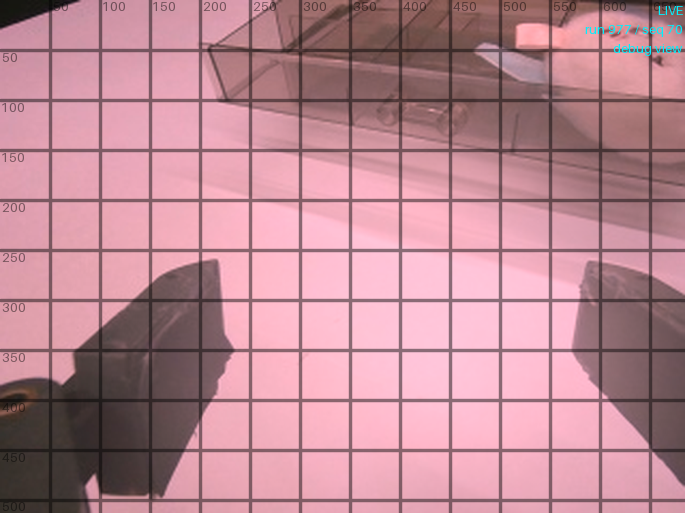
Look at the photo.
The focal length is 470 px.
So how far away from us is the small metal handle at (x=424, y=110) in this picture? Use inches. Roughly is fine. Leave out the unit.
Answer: 7
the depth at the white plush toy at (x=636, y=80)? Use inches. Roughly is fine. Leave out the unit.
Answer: 6
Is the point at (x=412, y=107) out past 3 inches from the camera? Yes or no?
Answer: yes
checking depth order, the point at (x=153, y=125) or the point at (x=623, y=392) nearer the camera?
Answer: point at (x=623, y=392)
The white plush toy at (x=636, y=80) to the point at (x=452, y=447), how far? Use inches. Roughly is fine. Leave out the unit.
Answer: 5
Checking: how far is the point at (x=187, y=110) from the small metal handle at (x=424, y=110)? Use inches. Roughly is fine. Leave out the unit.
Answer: 8
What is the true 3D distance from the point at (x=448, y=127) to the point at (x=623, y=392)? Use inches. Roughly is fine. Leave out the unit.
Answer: 5
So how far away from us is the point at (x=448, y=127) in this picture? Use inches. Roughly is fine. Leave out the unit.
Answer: 7
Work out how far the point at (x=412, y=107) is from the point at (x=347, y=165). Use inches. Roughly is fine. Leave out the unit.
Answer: 3
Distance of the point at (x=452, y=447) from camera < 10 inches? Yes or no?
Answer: yes
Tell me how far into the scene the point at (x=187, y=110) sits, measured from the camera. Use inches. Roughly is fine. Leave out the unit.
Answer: 12
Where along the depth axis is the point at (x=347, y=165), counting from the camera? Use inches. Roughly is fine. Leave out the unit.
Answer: 10
